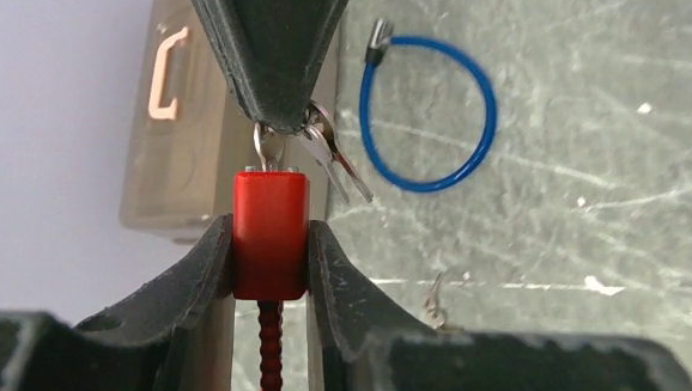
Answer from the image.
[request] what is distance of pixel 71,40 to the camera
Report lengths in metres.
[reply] Approx. 0.680 m
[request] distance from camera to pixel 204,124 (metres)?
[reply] Approx. 0.598 m
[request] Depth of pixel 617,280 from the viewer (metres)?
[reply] Approx. 0.511 m
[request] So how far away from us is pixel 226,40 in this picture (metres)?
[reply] Approx. 0.123 m
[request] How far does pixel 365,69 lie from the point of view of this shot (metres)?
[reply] Approx. 0.719 m
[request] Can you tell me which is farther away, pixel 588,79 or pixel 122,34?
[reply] Pixel 122,34
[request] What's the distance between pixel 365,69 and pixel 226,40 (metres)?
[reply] Approx. 0.614 m
